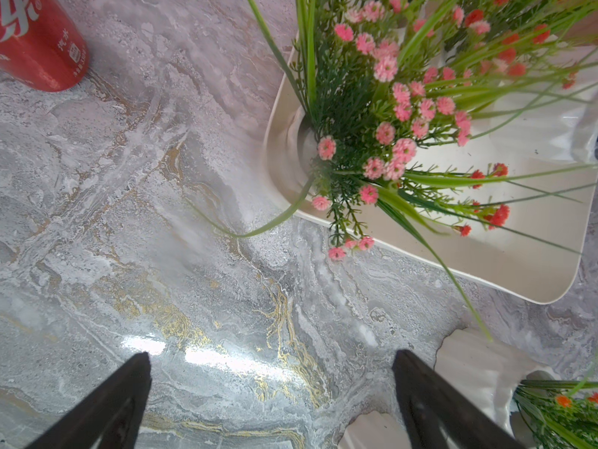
Does the direction the gripper faces take it within 1 inch of the pink plant @ (384, 131)?
Answer: no
what correction lines the end effector up with the red can? horizontal and vertical
Give it in inches. Just the number. Use signs: + is right and down.
Answer: (-6.3, -4.6)
Determine the axial distance between the fingertips and the red can. Give it in inches. Just the number.
Answer: 5.3
